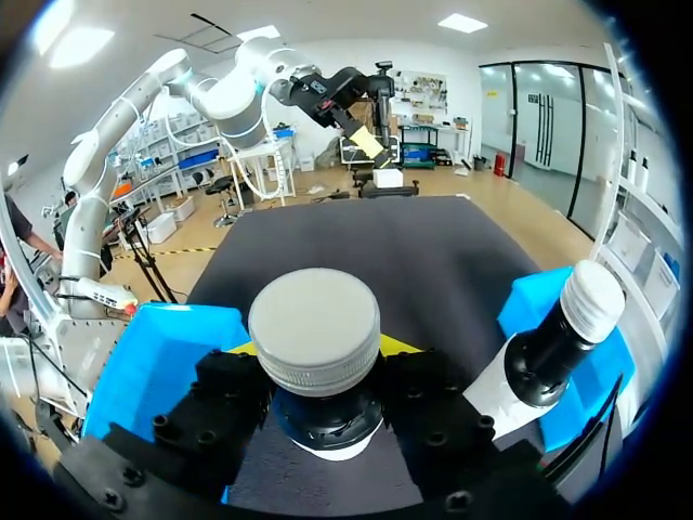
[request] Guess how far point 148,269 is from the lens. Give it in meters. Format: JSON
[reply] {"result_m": 1.69}
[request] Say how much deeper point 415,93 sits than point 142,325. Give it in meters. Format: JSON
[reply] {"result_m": 3.09}
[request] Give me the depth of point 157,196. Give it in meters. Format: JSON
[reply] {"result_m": 2.81}
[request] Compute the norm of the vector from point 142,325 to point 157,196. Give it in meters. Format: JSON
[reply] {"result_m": 3.80}
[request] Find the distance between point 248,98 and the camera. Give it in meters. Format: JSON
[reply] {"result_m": 0.32}
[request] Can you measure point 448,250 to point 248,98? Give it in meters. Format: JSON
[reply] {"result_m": 0.47}
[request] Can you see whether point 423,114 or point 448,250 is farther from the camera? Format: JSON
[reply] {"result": "point 423,114"}
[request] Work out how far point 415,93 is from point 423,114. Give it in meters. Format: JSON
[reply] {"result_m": 0.45}
